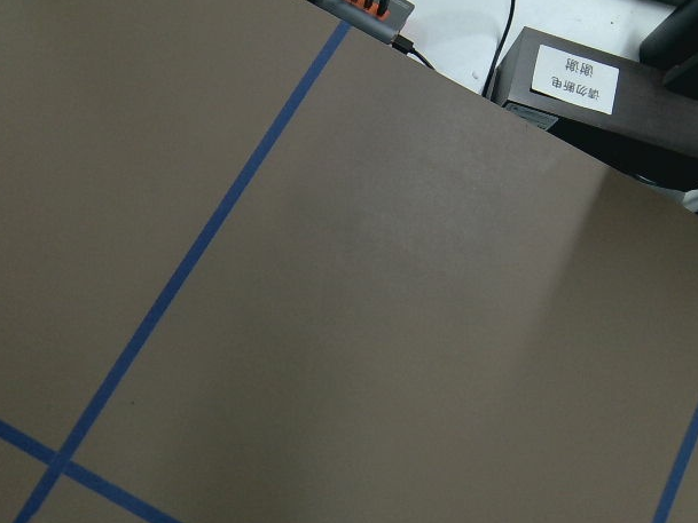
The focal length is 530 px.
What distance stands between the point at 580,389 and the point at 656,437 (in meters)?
0.068

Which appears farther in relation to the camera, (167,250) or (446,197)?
(446,197)

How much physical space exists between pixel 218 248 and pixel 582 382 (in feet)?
0.972

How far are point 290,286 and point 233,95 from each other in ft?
0.529

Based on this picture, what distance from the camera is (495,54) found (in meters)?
0.562

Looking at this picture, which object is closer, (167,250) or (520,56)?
(167,250)

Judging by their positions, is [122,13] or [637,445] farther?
[122,13]

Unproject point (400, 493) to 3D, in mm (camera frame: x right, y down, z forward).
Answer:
(37, 166, 379)

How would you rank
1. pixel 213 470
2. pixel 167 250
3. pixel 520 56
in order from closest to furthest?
pixel 213 470 → pixel 167 250 → pixel 520 56

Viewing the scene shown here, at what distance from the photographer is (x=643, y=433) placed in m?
0.402

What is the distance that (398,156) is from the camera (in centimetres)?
42.6

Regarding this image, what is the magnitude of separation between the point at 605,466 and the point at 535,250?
0.171 meters

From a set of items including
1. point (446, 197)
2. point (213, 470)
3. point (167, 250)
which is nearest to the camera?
point (213, 470)

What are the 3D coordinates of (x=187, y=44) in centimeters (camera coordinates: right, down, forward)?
(-13.1, -17.6, 42.9)

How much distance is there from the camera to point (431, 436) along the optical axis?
0.388 m

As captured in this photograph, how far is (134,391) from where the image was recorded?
0.377 m

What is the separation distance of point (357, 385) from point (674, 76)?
13.64 inches

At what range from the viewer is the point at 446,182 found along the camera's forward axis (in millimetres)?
426

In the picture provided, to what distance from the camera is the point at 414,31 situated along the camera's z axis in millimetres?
562

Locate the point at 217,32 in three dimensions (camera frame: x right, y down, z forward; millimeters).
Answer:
(-108, -187, 433)

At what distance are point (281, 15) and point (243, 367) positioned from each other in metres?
0.288

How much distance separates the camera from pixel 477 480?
0.385 metres

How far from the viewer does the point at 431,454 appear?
1.266ft
